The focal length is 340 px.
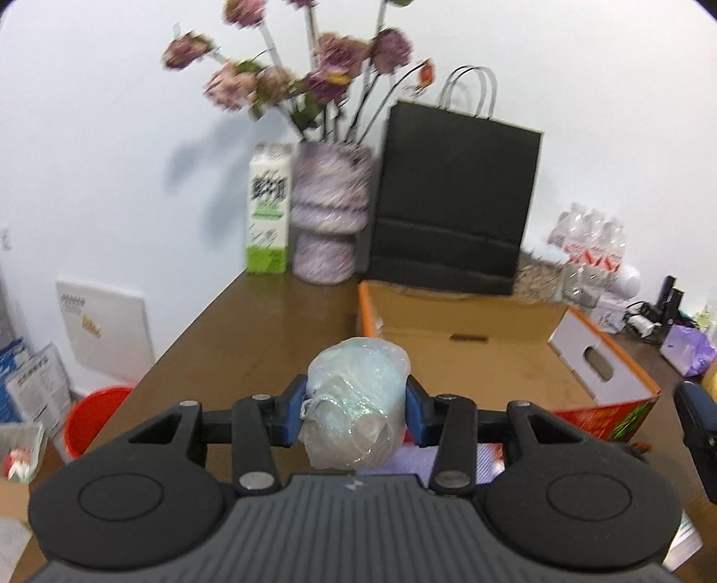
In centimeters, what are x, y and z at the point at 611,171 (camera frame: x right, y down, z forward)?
(56.7, -28.6, 54.1)

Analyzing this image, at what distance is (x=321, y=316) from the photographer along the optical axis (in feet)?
1.578

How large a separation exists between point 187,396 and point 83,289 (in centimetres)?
81.6

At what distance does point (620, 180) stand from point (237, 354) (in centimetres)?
82.8

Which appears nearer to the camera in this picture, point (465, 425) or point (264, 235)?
point (465, 425)

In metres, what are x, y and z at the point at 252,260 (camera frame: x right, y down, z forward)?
(-0.186, -0.072, 0.588)

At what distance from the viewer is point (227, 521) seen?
0.046 metres

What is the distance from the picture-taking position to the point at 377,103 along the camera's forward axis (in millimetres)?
547

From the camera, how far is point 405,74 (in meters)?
0.516

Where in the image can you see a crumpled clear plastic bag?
(358, 372)

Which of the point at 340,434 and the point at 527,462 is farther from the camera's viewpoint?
the point at 340,434

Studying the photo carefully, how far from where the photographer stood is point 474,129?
464 mm

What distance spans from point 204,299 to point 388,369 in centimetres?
72.0

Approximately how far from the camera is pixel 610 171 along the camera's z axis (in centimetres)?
54.2

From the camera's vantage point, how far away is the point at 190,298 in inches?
29.67

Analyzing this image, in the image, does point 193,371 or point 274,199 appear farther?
point 274,199

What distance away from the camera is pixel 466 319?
17.69 inches

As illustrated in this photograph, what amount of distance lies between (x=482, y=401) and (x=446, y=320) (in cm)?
13.6
